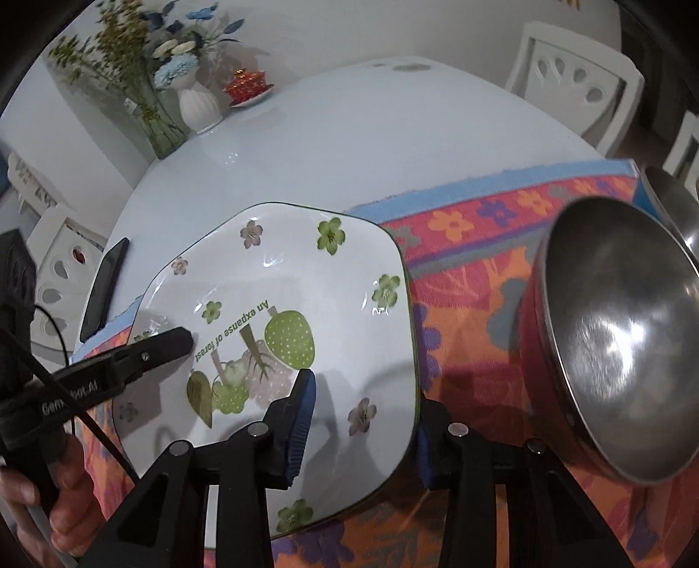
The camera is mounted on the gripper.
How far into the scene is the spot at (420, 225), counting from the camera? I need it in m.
The depth is 0.164m.
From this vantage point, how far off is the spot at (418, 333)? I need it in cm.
Its depth is about 13.2cm.
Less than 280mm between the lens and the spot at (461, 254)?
yes
